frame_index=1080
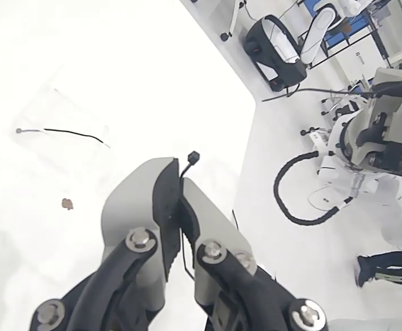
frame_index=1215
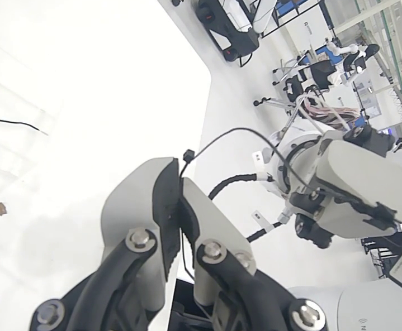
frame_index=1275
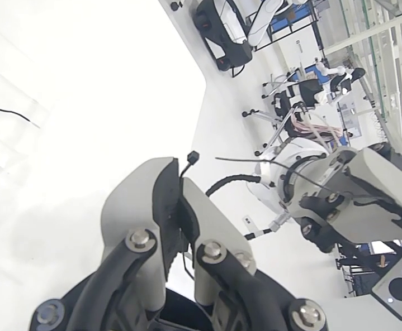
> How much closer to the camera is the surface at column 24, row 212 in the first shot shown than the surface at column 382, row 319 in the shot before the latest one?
14.3 cm
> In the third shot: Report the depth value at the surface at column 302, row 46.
around 438.6 cm
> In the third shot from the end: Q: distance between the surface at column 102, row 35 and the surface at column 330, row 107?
around 412.8 cm
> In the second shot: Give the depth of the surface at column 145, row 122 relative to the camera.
around 43.7 cm
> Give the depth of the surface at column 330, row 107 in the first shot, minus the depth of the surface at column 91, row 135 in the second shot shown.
364.0 cm
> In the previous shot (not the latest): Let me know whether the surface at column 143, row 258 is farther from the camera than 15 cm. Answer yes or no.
no
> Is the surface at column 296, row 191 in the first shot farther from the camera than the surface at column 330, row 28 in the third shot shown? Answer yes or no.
no
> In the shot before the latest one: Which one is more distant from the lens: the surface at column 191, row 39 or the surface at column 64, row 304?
the surface at column 191, row 39
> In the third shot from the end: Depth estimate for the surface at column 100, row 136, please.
around 34.3 cm
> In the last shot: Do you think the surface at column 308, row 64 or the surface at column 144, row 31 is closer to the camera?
the surface at column 144, row 31
